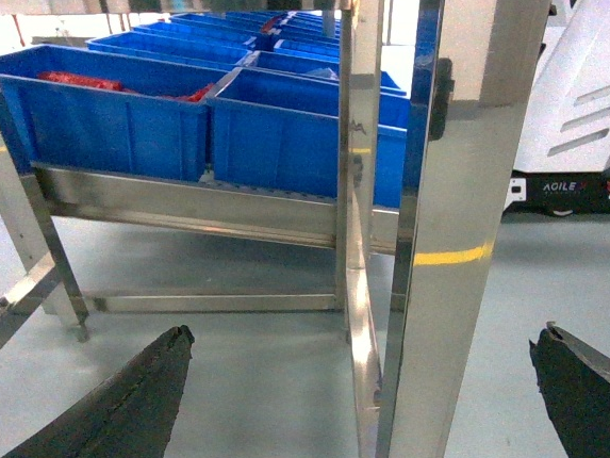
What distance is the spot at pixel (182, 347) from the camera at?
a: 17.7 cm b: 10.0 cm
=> b: 10.0 cm
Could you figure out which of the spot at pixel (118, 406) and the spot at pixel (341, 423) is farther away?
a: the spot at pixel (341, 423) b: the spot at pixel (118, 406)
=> a: the spot at pixel (341, 423)
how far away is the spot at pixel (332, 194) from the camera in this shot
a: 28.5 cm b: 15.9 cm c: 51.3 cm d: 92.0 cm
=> d: 92.0 cm
